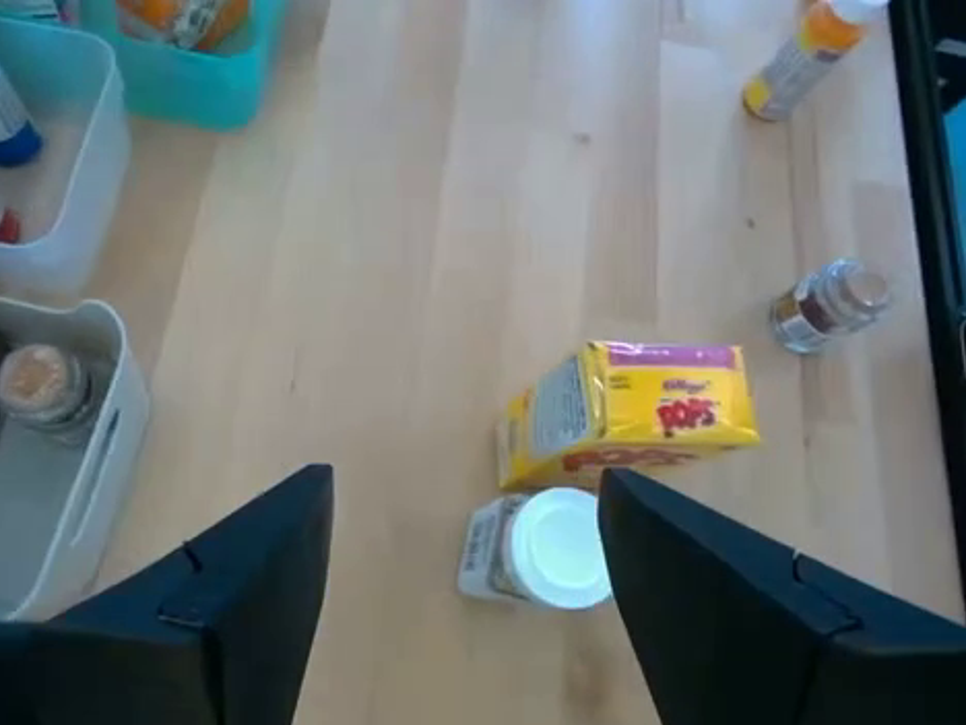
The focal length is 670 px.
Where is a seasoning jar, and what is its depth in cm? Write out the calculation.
Location: (839, 298)
Edge pixels: (813, 272), (844, 333)
Size in pixels = sqrt((844 - 813)^2 + (333 - 272)^2) = 68 px
Actual size ≈ 3.9 cm
Depth = focal length * actual size / size in pixels = 670 * 3.9 / 68 = 38.4 cm
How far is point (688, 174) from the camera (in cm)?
44.5
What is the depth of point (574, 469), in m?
0.313
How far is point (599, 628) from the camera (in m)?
0.347
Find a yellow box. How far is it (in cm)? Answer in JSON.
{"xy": [640, 405], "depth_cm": 25.1}
